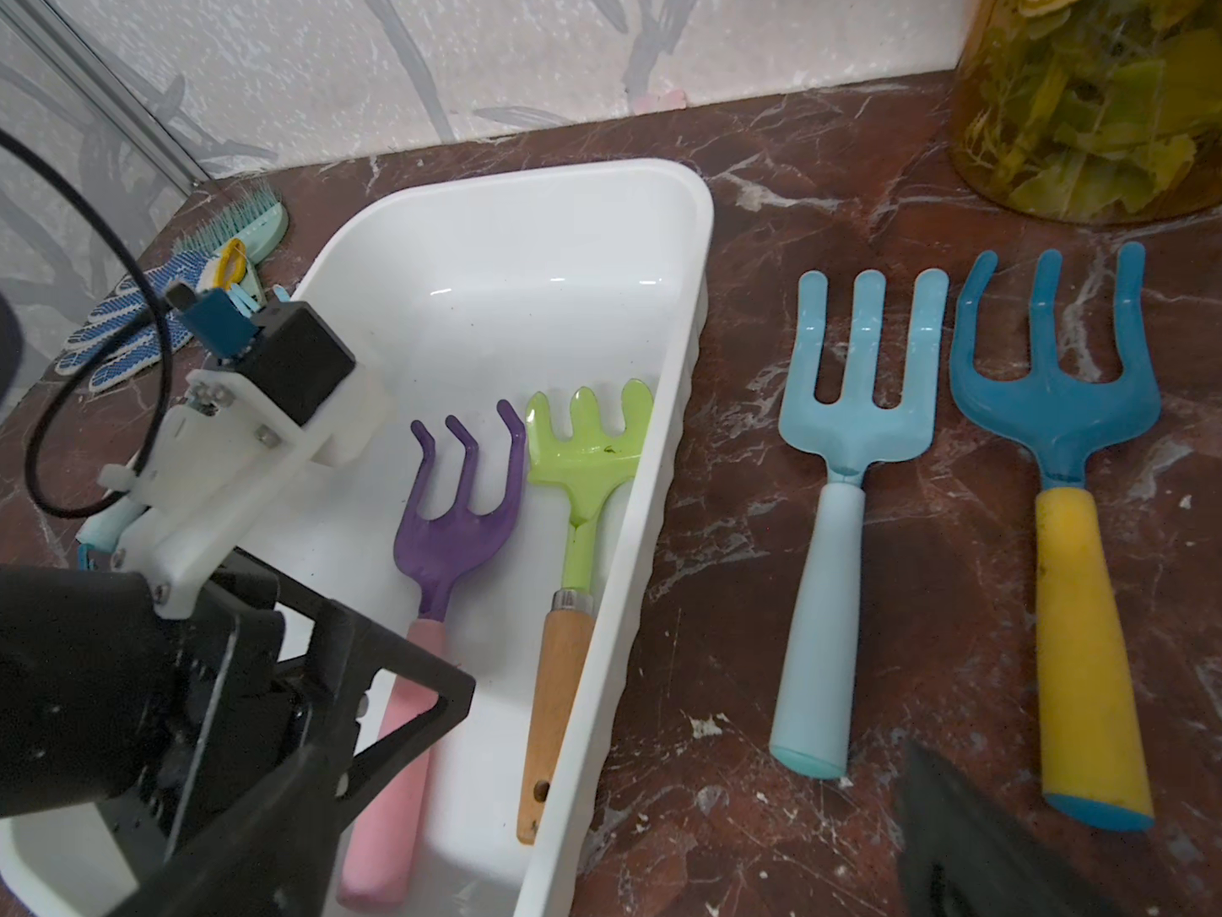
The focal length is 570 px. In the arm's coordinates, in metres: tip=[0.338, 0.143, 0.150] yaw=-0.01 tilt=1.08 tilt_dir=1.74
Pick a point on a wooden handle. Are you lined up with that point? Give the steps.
Wooden handle: at (569, 627)
Where the gripper would land if lowered straight down: (737, 819)
Error right in the image ≈ -0.059 m
Error up in the image ≈ 0.063 m
Image right, in the arm's axes = (cos(yaw), sin(yaw)) = (cos(-0.01), sin(-0.01)) = (1.000, -0.010)
Image up, in the arm's axes = (-sin(yaw), cos(yaw)) = (0.010, 1.000)
Move = error right × image right + error up × image up = -0.059 × (1.000, -0.010) + 0.063 × (0.010, 1.000) = (-0.058, 0.064) m
Target = tip + move = (0.338, 0.143) + (-0.058, 0.064) = (0.280, 0.207) m
Distance to move = √((-0.058)² + 0.064²) = 0.086 m
Lined up (within 0.02 m)? 0.086 ≥ 0.02, so no
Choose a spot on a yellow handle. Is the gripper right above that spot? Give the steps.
Yellow handle: at (1097, 786)
Where the gripper would land if lowered straight down: (737, 819)
Error right in the image ≈ 0.108 m
Error up in the image ≈ 0.006 m
Image right, in the arm's axes = (cos(yaw), sin(yaw)) = (cos(-0.01), sin(-0.01)) = (1.000, -0.010)
Image up, in the arm's axes = (-sin(yaw), cos(yaw)) = (0.010, 1.000)
Move = error right × image right + error up × image up = 0.108 × (1.000, -0.010) + 0.006 × (0.010, 1.000) = (0.108, 0.005) m
Target = tip + move = (0.338, 0.143) + (0.108, 0.005) = (0.446, 0.148) m
Distance to move = √(0.108² + 0.005²) = 0.108 m
Lined up (within 0.02 m)? 0.108 ≥ 0.02, so no
